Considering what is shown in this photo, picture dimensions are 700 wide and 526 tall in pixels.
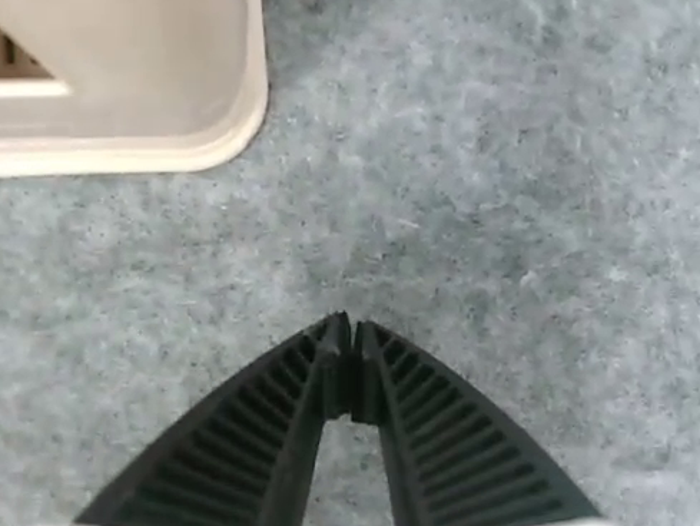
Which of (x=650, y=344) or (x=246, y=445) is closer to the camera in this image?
(x=246, y=445)

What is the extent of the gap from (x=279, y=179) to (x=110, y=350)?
0.051 metres

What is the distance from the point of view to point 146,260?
0.143 m

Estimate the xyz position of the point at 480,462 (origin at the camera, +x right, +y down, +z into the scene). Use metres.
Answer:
(0.018, 0.027, 0.091)

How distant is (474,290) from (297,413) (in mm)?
63

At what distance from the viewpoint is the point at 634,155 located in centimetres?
15.6

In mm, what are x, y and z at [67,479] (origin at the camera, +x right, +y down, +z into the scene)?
(-58, 44, 141)

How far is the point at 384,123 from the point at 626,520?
109 millimetres

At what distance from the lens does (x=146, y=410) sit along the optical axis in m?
0.143

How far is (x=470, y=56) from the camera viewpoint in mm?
151

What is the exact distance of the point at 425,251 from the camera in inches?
5.89

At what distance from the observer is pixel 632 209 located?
6.12 inches

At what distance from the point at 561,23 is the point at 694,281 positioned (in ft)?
0.234

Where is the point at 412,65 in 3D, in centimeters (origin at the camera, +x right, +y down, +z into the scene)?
(1.5, -4.6, 15.0)

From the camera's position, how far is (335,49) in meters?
0.148

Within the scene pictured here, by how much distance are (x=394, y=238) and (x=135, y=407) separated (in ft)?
0.217

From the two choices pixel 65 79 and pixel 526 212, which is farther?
pixel 526 212

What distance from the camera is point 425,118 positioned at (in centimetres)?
15.0

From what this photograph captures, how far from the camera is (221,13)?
8.5cm

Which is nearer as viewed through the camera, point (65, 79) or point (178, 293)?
point (65, 79)
